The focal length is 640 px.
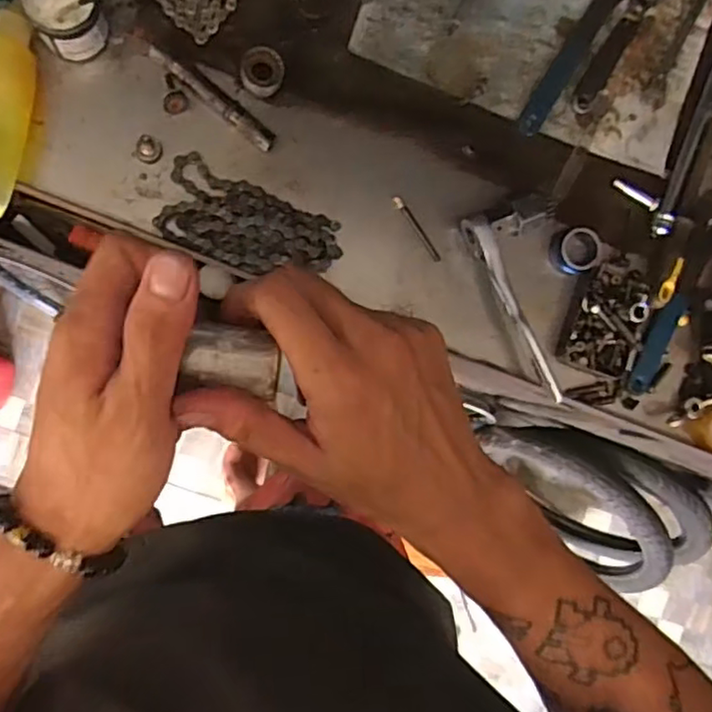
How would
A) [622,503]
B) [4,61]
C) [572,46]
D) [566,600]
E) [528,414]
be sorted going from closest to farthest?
1. [566,600]
2. [4,61]
3. [572,46]
4. [622,503]
5. [528,414]

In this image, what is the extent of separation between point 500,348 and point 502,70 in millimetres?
234

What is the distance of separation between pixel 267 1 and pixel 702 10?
0.38 metres

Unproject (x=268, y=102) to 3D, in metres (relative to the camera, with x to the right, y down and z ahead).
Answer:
(-0.072, -0.206, 0.523)

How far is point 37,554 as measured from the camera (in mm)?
245

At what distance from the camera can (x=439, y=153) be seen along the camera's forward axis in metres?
0.55

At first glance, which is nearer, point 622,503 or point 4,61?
point 4,61

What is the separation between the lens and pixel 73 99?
0.51 meters

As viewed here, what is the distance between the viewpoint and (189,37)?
0.51 m

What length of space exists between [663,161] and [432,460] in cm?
43.6

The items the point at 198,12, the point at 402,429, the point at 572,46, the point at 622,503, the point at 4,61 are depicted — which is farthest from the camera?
the point at 622,503

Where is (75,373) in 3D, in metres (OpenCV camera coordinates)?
(-0.109, 0.007, 0.243)

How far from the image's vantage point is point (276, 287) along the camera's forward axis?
259mm

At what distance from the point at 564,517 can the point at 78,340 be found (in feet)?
4.91

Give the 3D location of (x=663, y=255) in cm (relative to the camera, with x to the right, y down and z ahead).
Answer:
(27.1, -8.9, 58.4)

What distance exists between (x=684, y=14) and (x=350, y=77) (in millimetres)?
300

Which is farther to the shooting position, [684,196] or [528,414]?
[528,414]

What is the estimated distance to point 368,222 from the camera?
1.775 ft

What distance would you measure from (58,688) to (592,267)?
0.50m

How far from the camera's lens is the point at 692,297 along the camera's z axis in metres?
0.59

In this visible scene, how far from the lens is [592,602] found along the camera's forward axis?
313mm

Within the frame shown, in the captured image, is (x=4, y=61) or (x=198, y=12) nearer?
(x=4, y=61)

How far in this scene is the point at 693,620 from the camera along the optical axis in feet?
5.36
